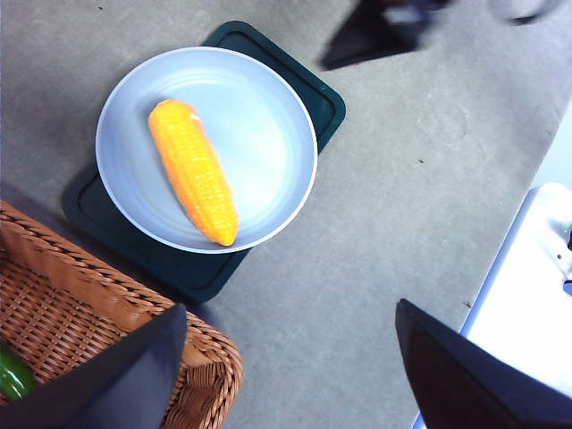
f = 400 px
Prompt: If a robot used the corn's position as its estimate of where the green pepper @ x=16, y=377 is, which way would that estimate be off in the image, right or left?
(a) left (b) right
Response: b

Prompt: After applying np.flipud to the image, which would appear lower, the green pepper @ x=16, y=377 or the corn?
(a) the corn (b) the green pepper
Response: a

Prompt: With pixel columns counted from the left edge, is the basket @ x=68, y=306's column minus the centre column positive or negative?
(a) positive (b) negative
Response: b

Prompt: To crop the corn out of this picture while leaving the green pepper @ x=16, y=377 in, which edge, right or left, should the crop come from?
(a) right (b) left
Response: a

